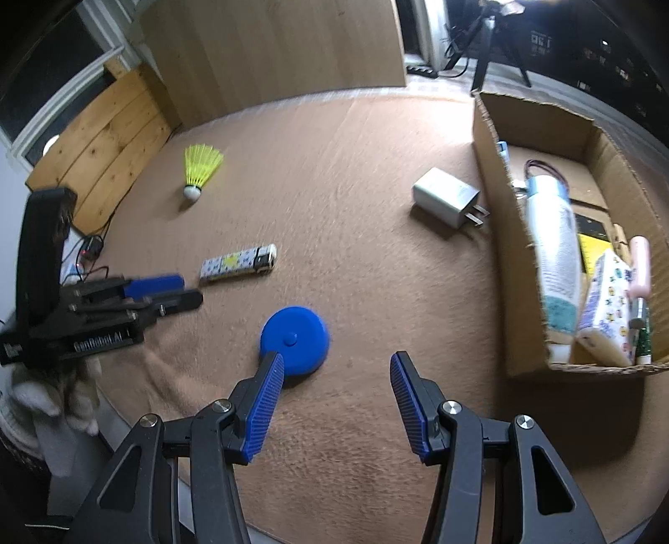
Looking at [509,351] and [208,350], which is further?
[208,350]

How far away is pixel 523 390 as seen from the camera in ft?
0.42

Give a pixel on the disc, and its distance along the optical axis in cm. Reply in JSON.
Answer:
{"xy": [295, 339], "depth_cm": 17.1}

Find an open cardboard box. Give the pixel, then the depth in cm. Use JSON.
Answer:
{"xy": [514, 251], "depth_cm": 12.8}

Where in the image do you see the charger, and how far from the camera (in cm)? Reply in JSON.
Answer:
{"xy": [445, 199], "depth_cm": 17.6}

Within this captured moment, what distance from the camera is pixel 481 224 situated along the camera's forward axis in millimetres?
175

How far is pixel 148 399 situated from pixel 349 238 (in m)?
0.26

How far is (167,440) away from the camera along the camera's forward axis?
0.190 ft

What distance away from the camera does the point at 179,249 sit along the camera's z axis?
273 millimetres

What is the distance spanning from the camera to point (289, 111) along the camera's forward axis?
0.35m

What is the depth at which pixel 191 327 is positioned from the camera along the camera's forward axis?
0.715 ft

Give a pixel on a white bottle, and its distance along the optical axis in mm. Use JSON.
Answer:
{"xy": [552, 251], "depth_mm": 124}

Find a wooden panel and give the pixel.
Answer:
[272, 50]

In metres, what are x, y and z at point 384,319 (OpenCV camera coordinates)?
(0.033, 0.020, 0.176)

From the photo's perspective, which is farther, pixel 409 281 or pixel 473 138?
pixel 473 138

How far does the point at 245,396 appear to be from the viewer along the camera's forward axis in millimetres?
82

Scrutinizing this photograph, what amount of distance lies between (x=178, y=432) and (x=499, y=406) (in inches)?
6.76

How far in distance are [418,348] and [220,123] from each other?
566mm

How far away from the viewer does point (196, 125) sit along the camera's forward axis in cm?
48.2

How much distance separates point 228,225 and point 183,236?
0.254ft

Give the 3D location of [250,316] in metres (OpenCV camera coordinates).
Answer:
(-0.070, 0.022, 0.205)

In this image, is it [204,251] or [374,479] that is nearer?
[374,479]
